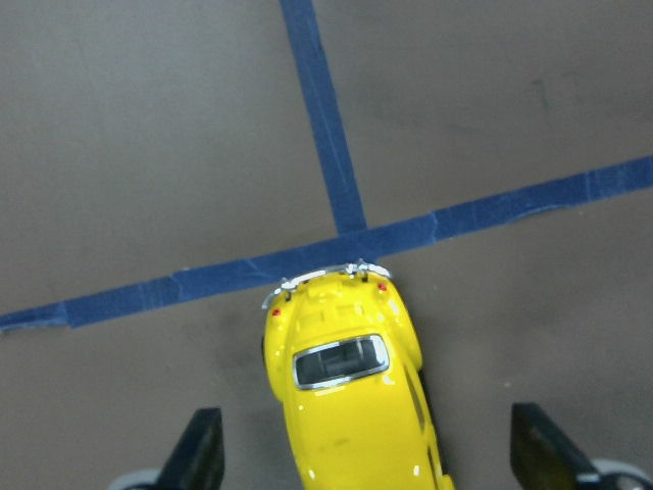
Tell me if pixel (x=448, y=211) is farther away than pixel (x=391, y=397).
Yes.
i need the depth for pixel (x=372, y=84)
15.2cm.
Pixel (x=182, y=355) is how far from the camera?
16.2cm.
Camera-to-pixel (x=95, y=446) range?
16.6cm.
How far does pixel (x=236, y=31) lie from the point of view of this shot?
15.3cm.
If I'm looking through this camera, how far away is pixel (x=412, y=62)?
15.1cm.
